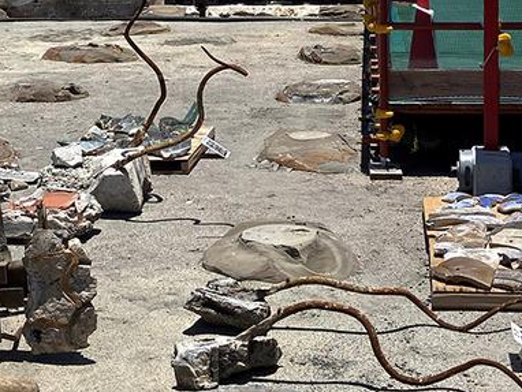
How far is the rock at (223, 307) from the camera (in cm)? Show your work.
Endpoints: (191, 291), (267, 318)
Actual size: about 36.3 cm
Apparent size = sqrt((267 - 191)^2 + (318 - 291)^2) = 81 px
Focal length: about 1230 px
Depth = focal length * actual size / apparent size = 1230 * 36.3 / 81 = 551.2 cm
